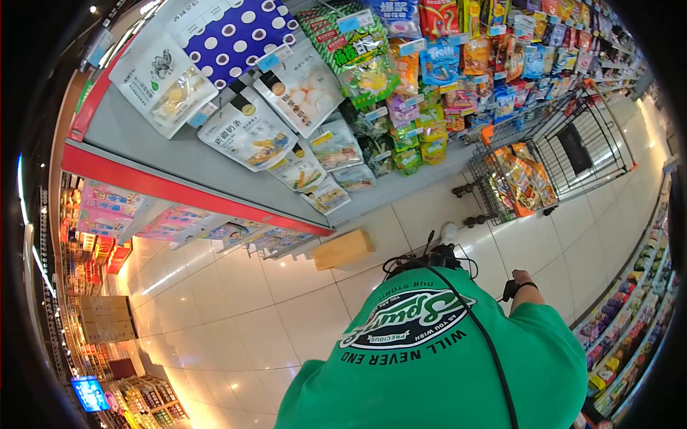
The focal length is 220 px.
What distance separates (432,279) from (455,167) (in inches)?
44.65

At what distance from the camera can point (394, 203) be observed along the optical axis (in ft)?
4.636

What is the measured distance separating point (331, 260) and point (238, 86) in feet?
3.568

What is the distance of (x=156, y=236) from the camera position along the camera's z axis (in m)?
0.672

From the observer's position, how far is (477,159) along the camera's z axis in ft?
2.759

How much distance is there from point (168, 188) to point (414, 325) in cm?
66.0

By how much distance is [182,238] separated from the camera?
741mm

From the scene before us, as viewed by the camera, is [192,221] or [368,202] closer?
[192,221]

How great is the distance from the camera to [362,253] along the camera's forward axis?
1.349 m

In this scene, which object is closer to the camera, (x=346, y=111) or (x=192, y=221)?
(x=192, y=221)

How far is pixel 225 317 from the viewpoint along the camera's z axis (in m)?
1.747

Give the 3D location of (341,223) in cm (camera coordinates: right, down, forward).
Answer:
(-6.3, 1.3, 146.9)

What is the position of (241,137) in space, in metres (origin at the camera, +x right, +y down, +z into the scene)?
(-0.334, -0.257, 0.572)

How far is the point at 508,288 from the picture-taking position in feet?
1.521

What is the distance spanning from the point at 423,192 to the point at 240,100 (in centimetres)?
118.8

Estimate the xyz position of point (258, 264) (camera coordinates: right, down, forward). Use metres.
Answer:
(-0.762, 0.351, 1.689)

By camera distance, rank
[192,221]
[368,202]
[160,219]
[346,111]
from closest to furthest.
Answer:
[160,219], [192,221], [346,111], [368,202]

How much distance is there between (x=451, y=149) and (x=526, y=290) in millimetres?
1049

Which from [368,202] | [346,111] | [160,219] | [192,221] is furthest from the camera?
[368,202]

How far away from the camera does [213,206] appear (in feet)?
2.075

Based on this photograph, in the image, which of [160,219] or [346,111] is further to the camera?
[346,111]

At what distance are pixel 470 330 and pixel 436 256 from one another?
353 millimetres

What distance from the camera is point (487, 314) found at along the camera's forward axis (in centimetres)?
25.1
